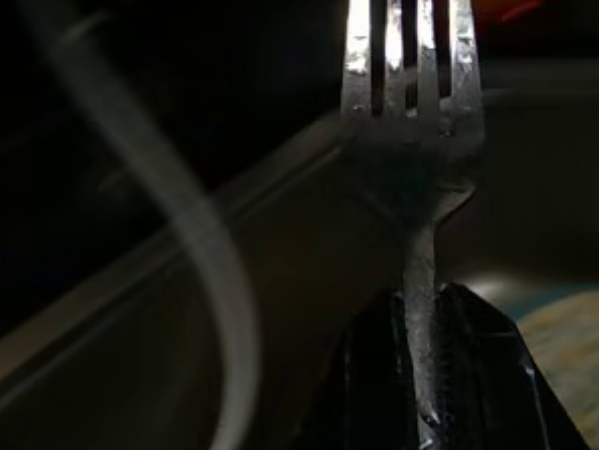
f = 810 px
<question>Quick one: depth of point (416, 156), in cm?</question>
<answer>Approximately 11.7 cm.</answer>
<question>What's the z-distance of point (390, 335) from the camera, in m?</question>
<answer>Approximately 0.093 m.</answer>
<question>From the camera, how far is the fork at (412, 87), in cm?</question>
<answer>Approximately 12.1 cm.</answer>
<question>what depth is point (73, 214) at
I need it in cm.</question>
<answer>Approximately 49.8 cm.</answer>
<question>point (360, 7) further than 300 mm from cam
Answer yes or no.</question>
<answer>No.</answer>
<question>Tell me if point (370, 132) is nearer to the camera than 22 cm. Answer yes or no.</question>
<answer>Yes.</answer>
